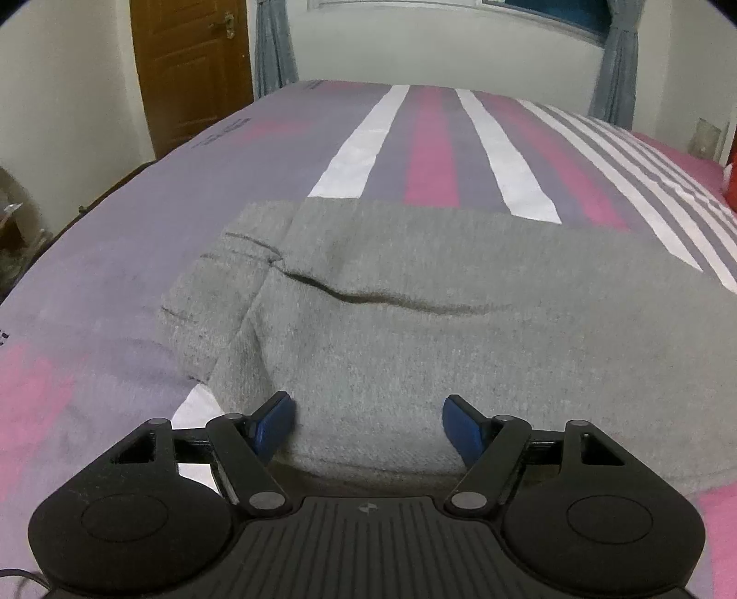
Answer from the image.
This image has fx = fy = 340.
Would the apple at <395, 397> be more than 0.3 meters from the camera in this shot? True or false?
Not in the image

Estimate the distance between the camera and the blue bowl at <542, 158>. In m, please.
Blue bowl not visible

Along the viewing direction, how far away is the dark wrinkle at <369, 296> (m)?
0.20

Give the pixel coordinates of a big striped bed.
<429, 152>

